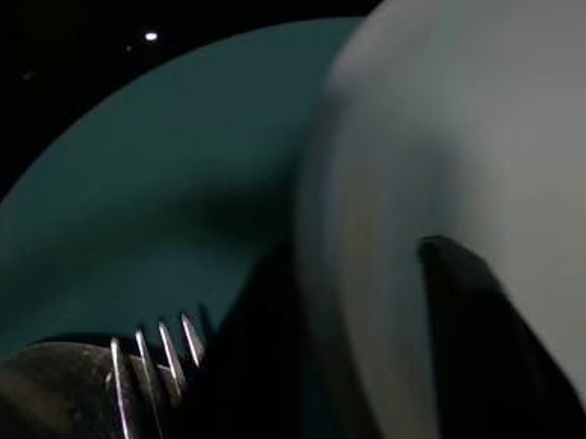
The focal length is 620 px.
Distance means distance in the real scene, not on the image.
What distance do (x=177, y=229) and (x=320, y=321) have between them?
75 mm

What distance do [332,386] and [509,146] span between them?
0.292 feet

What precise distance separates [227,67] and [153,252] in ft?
0.20

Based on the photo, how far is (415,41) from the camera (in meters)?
0.12

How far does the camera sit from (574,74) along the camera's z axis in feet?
0.48

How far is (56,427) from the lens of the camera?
0.406 feet

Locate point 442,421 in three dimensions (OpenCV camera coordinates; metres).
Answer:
(0.019, 0.026, 0.080)

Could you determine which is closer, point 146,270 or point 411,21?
point 411,21

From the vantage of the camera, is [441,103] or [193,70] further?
[193,70]

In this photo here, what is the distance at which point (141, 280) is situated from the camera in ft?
0.48

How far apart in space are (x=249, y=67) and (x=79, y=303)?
0.08 m

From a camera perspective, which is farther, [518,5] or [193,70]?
[193,70]

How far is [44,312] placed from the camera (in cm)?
13.8

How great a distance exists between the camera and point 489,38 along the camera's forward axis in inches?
5.23

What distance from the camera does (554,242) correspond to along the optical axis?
14.6cm

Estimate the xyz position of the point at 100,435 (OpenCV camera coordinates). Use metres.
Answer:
(-0.037, 0.042, 0.124)

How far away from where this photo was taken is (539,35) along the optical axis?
13.8cm
